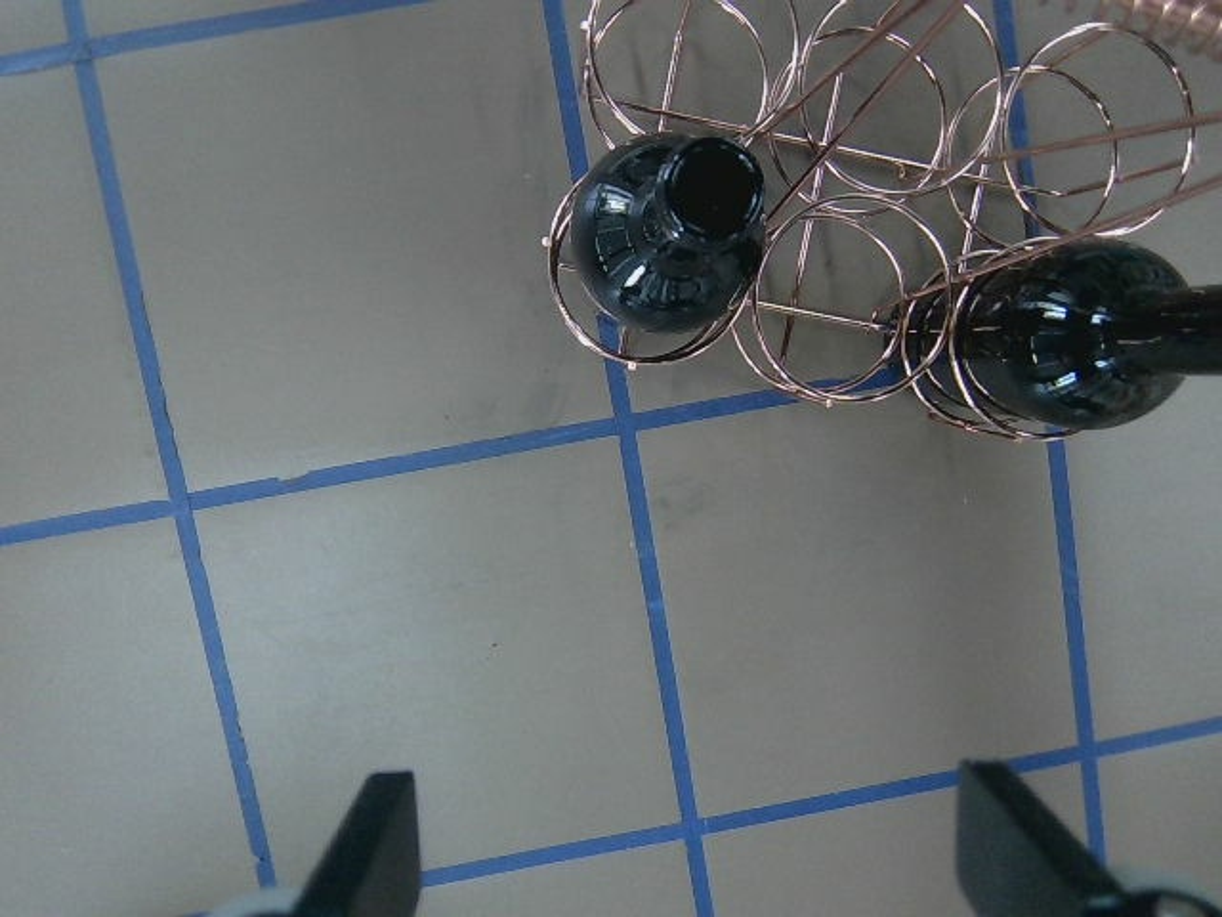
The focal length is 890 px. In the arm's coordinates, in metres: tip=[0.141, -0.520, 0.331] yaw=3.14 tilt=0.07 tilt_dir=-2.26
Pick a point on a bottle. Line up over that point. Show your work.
Bottle: at (669, 214)
Where the gripper would land: (611, 530)
Gap right in the picture: about 0.008 m
Gap up in the picture: about 0.116 m
Picture right, in the arm's axes = (cos(yaw), sin(yaw)) = (cos(3.14), sin(3.14)) = (-1.000, 0.002)
Picture up, in the arm's axes = (-sin(yaw), cos(yaw)) = (-0.002, -1.000)
Move = gap right * picture right + gap up * picture up = 0.008 * (-1.000, 0.002) + 0.116 * (-0.002, -1.000) = (-0.008, -0.116) m
New position = tip + move = (0.141, -0.520) + (-0.008, -0.116) = (0.133, -0.636) m
Distance to move = sqrt((-0.008)^2 + (-0.116)^2) = 0.116 m
Lined up already (within 0.02 m)? 0.116 >= 0.02, so no
